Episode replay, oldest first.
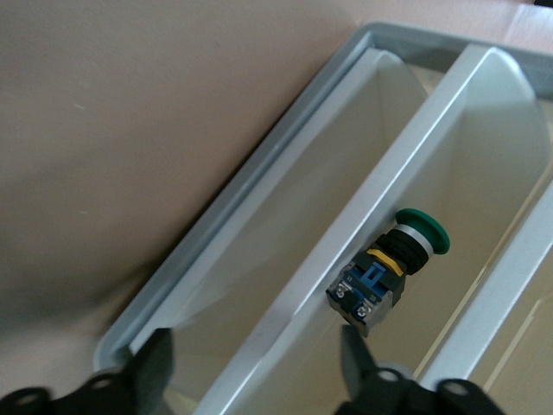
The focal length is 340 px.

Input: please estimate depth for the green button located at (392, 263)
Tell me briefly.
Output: It's roughly 182 millimetres from the lens.
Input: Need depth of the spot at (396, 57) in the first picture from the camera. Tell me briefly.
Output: Roughly 224 millimetres.
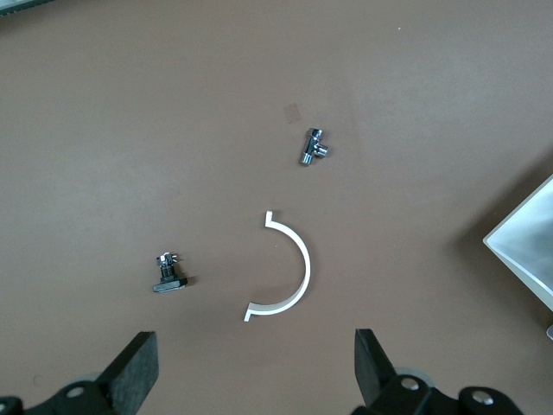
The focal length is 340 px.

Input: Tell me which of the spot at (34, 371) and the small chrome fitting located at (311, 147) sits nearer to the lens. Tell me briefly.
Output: The small chrome fitting located at (311, 147), I think.
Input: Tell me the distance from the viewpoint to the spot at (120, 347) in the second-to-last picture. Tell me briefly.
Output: About 196 millimetres.
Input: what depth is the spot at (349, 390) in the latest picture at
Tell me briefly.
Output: Roughly 593 millimetres.
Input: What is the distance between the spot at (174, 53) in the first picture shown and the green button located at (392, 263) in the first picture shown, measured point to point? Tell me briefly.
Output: Straight line: 151 millimetres.
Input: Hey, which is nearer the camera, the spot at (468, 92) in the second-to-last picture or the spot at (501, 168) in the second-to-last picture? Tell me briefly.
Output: The closer one is the spot at (468, 92) in the second-to-last picture.
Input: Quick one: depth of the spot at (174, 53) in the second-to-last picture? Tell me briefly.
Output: It's about 150 millimetres away.
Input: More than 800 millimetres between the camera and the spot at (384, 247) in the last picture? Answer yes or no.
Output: No
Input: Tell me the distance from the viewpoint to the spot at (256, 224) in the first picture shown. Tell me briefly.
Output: 208 millimetres or so.
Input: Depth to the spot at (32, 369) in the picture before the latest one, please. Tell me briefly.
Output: About 182 millimetres.
